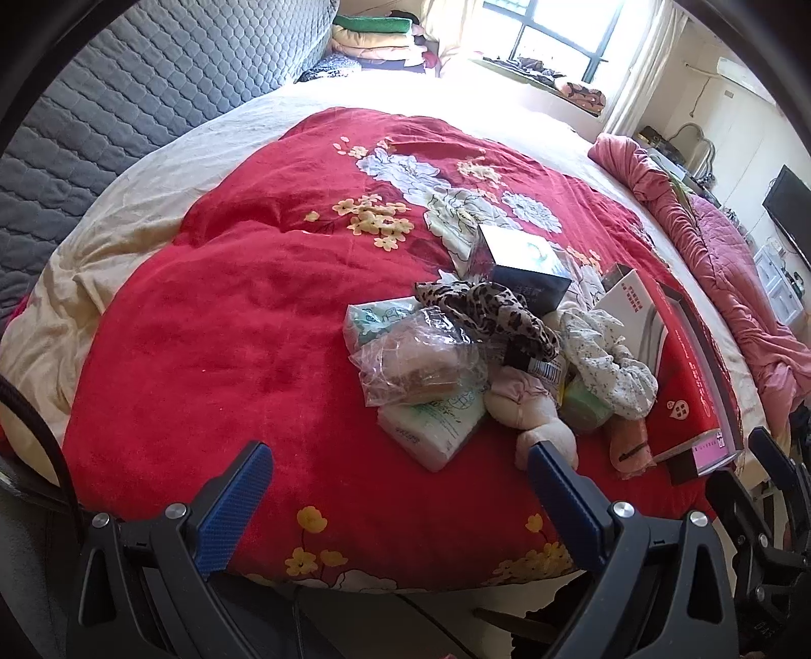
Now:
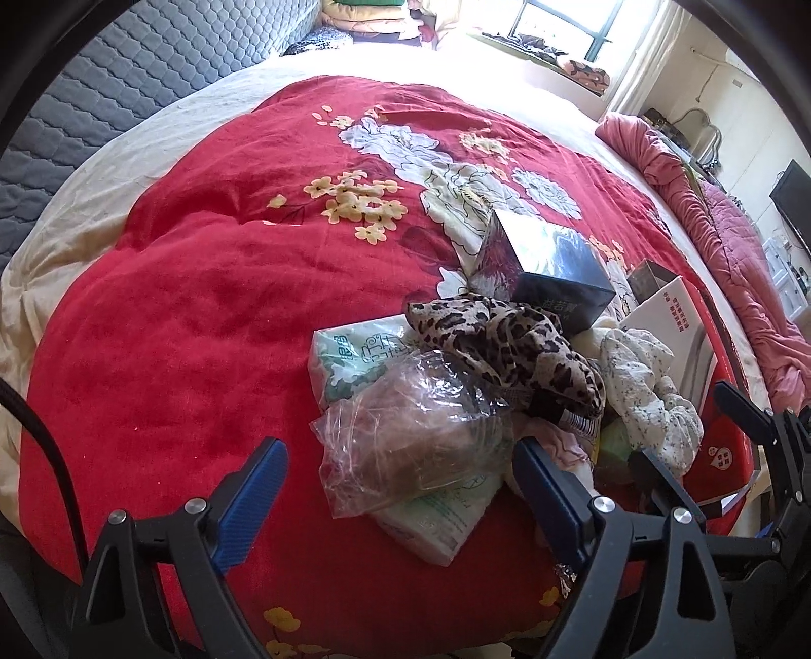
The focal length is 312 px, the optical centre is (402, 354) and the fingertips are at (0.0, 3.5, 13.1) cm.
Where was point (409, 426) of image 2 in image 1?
[419, 344]
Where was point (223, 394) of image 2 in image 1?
[277, 348]
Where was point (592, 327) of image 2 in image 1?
[557, 309]
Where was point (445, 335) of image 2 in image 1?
[439, 298]
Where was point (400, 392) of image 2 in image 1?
[412, 327]
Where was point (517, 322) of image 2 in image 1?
[488, 292]
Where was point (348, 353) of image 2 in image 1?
[373, 319]
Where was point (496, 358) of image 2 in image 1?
[473, 313]
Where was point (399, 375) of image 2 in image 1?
[411, 319]
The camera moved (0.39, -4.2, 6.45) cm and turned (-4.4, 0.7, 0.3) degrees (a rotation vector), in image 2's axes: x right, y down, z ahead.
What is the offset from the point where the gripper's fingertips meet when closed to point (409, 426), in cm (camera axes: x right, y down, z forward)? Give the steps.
Match in image 1: (419, 344)
Lens distortion: small
With the camera's turn undone = (419, 344) rotated by (4.4, -0.7, -0.3) degrees = (415, 320)
Disparity in y = 320 - 426 = -106 px
Pixels from centre = 320 - 354 = -34 px
Depth = (focal length * move down - pixels from centre * move ahead) / disparity = (312 * (-4.2) - (-34) * 6.45) / (-106) = (-1310.4 - (-219.3)) / (-106) = -1091.1 / (-106) = 10.3 cm
Right of the camera = (x - centre x) * depth / focal length = (409 - 402) * 10.3 / 312 = 0.2 cm
Down from the camera = (y - centre y) * depth / focal length = (426 - 354) * 10.3 / 312 = 2.4 cm
Offset = (right, down, depth) - fingertips = (0.2, 2.4, 10.3) - (0.0, 3.5, 13.1) = (0.2, -1.1, -2.8) cm
Would the fingertips close on that exact spot? maybe
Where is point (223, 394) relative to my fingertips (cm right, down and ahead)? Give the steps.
Match in image 1: (277, 348)
Lens distortion: too large to triangulate
Depth by eye ≈ 14.7 cm
Right of the camera ≈ -9.6 cm
Down from the camera ≈ 2.1 cm
Offset = (right, down, depth) - fingertips = (-9.6, 2.1, 14.7) - (0.0, 3.5, 13.1) = (-9.6, -1.4, 1.6) cm
Would the fingertips close on that exact spot? no
